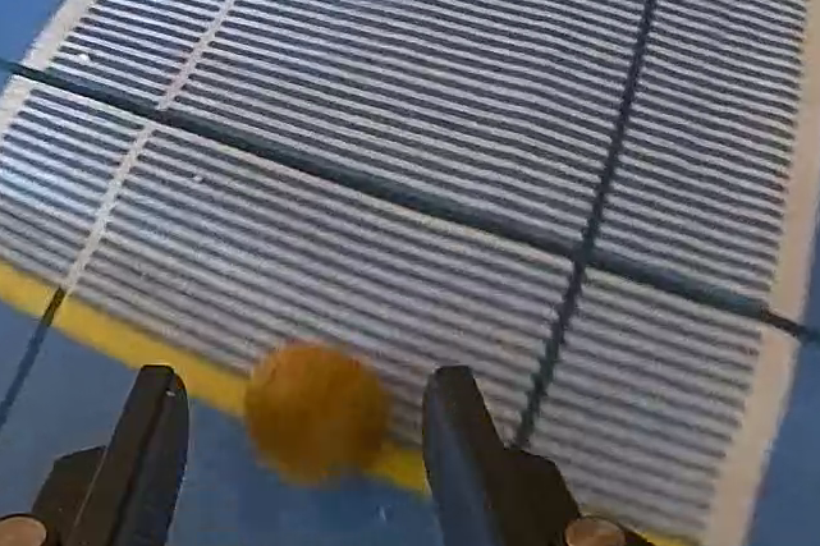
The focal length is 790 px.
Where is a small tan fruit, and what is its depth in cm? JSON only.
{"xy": [317, 411], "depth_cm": 12.7}
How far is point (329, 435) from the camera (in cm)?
12.6
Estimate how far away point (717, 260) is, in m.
0.134
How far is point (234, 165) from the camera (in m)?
0.162
